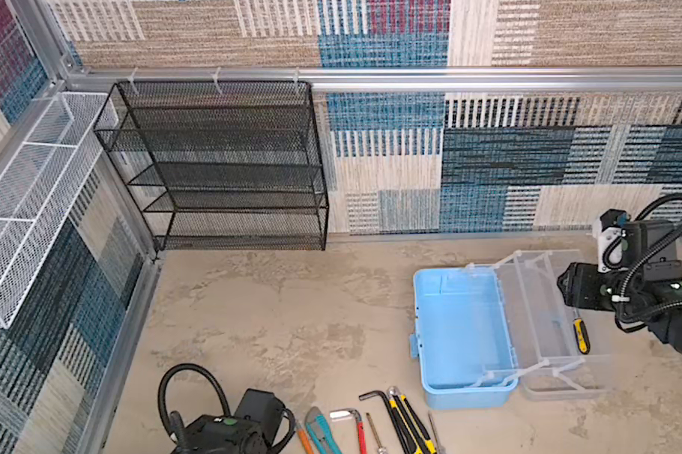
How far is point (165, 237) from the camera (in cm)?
112.5
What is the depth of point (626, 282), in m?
0.695
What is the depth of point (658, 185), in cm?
118.5
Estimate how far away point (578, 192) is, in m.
1.202
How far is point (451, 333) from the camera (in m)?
1.065
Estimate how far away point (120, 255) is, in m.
1.162
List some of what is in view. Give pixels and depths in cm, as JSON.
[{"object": "yellow handled ratchet wrench", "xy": [581, 332], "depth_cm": 92.2}, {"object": "red handled hex key", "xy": [359, 425], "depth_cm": 95.1}, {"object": "black wire mesh shelf", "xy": [210, 165], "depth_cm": 112.4}, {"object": "long black hex key", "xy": [375, 392], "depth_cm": 99.2}, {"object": "yellow black utility knife", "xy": [423, 452], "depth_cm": 90.7}, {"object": "teal utility knife", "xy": [324, 438], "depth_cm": 93.2}]
